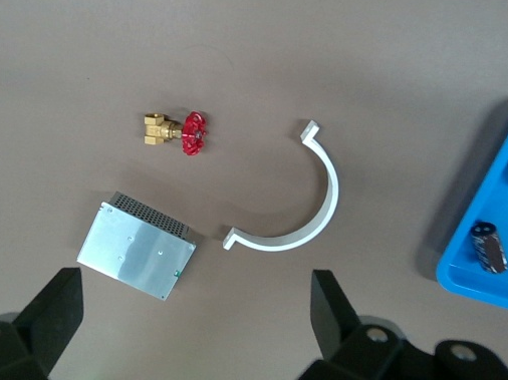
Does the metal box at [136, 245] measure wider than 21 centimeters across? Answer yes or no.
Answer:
No
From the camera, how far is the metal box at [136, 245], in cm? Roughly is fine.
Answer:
It's 50 centimeters away.
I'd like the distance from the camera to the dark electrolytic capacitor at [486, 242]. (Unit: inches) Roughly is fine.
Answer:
Approximately 19 inches.
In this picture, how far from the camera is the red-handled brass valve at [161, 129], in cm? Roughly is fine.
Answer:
Around 46 centimeters.
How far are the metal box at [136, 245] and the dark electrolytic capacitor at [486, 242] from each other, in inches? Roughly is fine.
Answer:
They're about 17 inches apart.
